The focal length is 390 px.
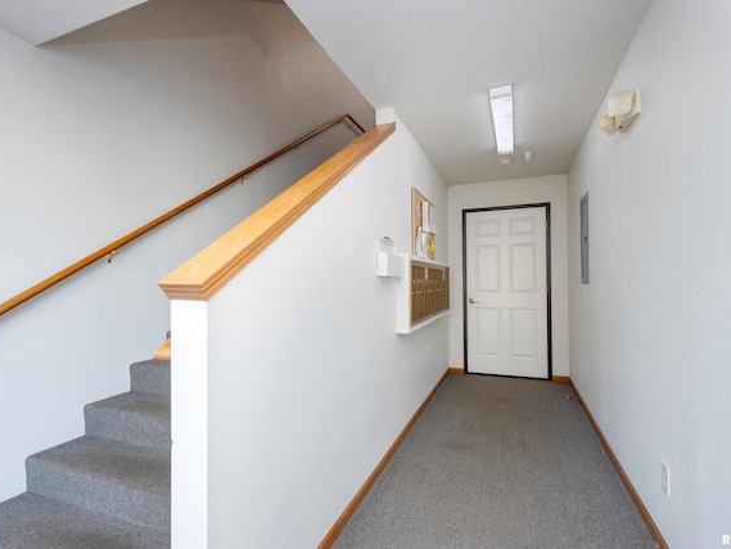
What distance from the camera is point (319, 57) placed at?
4095 mm

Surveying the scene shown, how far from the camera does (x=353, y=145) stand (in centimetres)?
227

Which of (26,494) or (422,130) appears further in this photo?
(422,130)

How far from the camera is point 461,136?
10.7 ft

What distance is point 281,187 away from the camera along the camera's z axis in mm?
3425

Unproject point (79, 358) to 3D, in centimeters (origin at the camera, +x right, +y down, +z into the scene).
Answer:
(-142, 41, 190)

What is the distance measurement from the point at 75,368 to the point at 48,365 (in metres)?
0.13

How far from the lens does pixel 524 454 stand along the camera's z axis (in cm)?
263

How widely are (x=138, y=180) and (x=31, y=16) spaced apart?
2.70 ft

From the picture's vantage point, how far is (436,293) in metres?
3.48

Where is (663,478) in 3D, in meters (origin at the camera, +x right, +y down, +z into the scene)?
(1.22, 0.83, 1.65)

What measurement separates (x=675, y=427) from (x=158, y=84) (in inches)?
121

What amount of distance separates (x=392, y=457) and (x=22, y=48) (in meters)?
2.92

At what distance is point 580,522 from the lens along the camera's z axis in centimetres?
191

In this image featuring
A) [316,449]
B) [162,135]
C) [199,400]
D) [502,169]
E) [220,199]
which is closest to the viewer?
[199,400]

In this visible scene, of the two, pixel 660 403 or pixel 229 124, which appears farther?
pixel 229 124

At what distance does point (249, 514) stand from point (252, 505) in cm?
2

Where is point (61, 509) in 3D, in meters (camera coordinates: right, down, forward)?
(-1.25, 0.97, 1.58)

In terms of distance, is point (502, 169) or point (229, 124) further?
point (502, 169)

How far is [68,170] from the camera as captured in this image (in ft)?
6.13

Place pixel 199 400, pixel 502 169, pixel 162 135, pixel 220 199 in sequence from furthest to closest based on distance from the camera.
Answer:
pixel 502 169
pixel 220 199
pixel 162 135
pixel 199 400

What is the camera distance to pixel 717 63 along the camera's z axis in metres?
1.19

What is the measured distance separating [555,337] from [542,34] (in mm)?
3445
